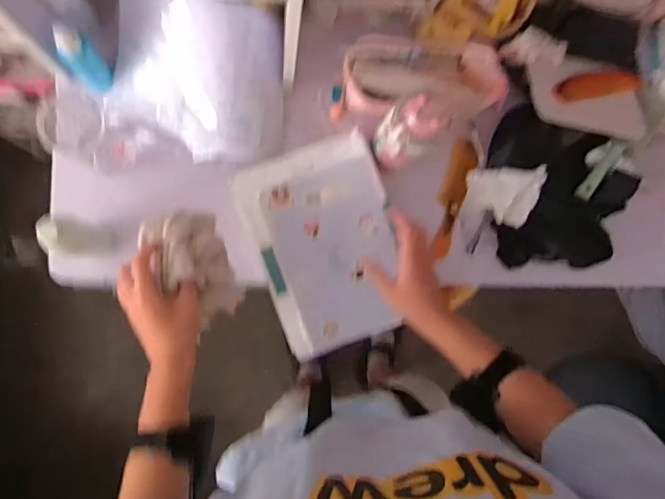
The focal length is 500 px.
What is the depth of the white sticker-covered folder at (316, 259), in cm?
73.7
